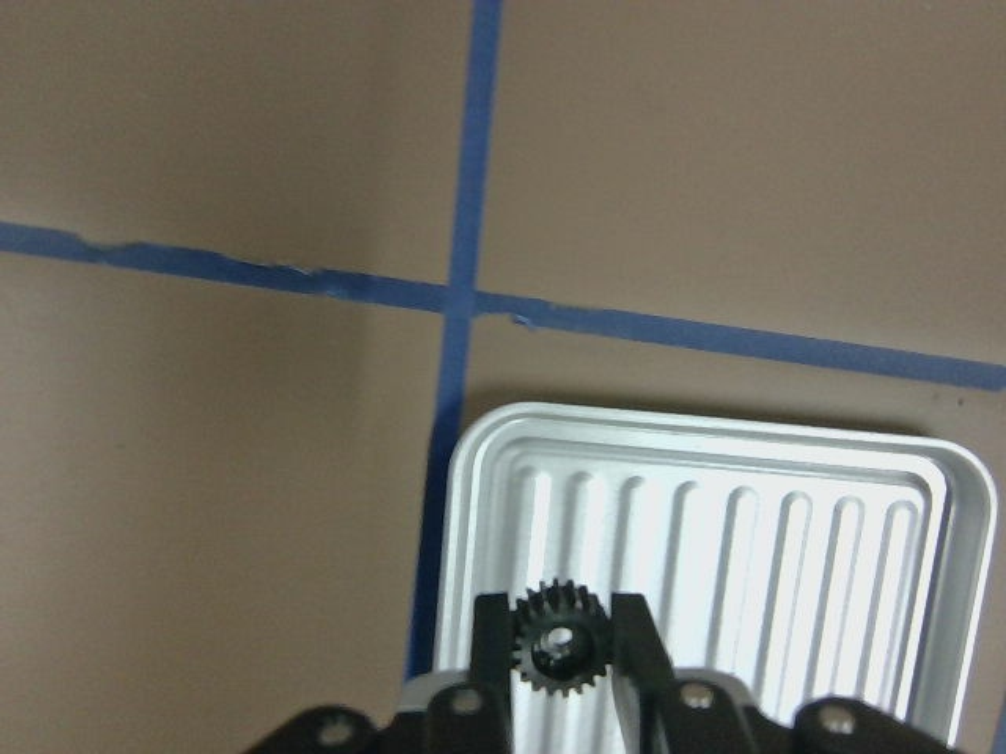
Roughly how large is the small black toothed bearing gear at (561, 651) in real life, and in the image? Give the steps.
Actual size ≈ 2.1 cm
Opposite edges: (561, 585), (561, 691)
Size in pixels = 691 − 585 = 106 px
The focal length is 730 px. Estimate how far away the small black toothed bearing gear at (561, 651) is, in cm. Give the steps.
Depth = focal length × actual size / size in pixels = 730 × 2.1 / 106 = 14.5 cm
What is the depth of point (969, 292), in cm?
26.4
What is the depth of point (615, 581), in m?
0.272
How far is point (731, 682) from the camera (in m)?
0.115
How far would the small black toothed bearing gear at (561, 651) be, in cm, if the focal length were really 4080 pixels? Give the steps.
Depth = focal length × actual size / size in pixels = 4080 × 2.1 / 106 = 80.8 cm
